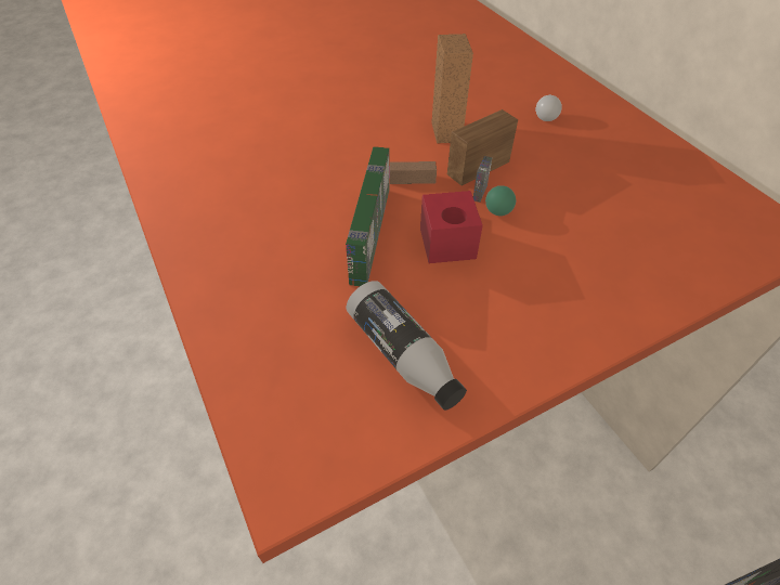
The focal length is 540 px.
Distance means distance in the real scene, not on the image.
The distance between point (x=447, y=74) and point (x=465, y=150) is 11.6 cm.
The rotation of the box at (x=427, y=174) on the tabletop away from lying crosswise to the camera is 2°.
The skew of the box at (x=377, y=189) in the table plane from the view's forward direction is 8°.
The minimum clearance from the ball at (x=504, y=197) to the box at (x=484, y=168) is 1.0 cm.
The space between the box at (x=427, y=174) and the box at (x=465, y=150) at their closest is 1.8 cm.
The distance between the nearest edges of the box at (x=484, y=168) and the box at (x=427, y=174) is 5.9 cm.
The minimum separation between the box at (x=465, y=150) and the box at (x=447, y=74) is 4.7 cm.
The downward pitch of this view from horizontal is 50°.
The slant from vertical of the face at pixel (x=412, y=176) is 1°.
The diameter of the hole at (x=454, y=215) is 3.1 cm.
